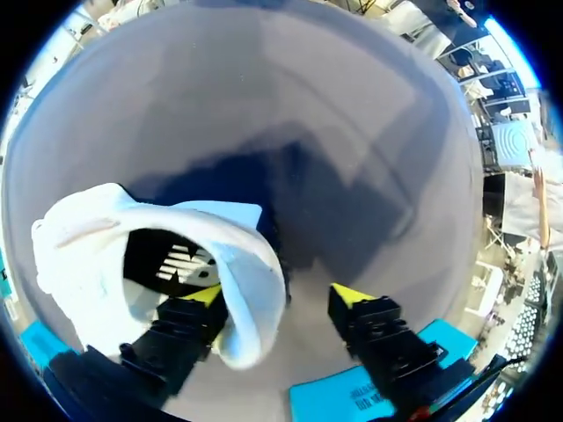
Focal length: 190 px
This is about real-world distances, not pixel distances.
The vector from point (x=157, y=199) to point (x=267, y=127) has a length of 124mm.
The camera is separated from point (x=209, y=124) by 150mm.
The extra depth of point (x=405, y=306) over point (x=398, y=85) is 36mm.
In camera coordinates, point (x=285, y=118) has a depth of 163mm.
Looking through the camera, point (x=201, y=161) is about 153mm away.
